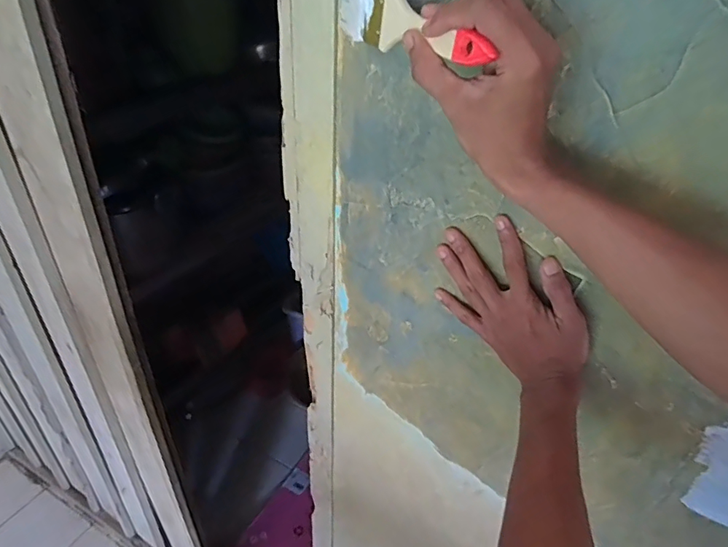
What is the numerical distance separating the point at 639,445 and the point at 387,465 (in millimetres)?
366

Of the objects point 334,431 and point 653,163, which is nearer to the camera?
point 653,163

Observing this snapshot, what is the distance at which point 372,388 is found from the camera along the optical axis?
635mm

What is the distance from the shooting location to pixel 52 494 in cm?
190.5

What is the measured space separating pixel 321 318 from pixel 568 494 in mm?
357

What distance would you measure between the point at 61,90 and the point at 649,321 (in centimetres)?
79.6

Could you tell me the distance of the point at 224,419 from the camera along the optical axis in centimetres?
227.3

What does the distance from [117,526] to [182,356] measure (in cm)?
70.0

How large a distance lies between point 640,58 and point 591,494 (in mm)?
466

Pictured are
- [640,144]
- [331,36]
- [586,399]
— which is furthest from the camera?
[586,399]

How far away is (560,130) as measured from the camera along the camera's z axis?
1.203 ft

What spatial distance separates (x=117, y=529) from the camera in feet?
5.899

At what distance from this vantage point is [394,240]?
0.500m

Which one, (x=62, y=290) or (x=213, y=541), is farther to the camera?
(x=213, y=541)

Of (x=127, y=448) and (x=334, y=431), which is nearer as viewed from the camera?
(x=334, y=431)

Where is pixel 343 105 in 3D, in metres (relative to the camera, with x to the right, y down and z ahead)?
(-0.019, -0.161, 0.453)

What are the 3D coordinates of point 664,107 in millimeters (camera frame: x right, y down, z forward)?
(214, -118, 328)

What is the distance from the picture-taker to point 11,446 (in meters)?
1.973

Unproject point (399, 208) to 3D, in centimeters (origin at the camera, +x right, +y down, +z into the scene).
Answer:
(3.7, -6.6, 47.9)

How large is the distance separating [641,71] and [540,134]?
92mm

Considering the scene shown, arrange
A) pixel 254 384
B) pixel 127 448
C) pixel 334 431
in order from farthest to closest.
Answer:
pixel 254 384
pixel 127 448
pixel 334 431

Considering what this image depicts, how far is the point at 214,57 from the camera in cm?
182.7

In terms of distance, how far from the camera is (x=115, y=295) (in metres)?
0.896
